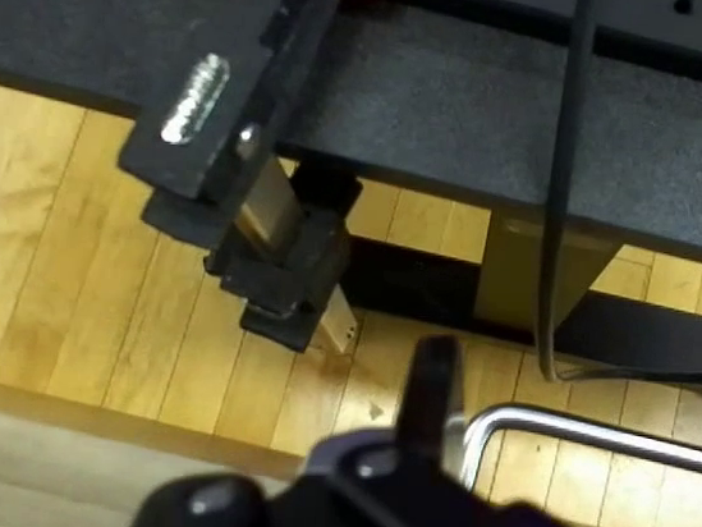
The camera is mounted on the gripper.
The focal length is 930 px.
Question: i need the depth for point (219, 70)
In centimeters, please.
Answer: 18.8 centimeters.

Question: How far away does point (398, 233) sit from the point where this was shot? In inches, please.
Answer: 40.1 inches.

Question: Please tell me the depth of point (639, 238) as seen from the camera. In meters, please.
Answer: 0.223 meters.

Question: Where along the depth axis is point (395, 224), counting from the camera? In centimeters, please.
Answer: 102.1 centimeters.

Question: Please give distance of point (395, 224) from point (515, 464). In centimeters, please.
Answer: 28.7 centimeters.

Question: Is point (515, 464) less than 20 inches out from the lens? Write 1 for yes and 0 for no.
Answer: 0

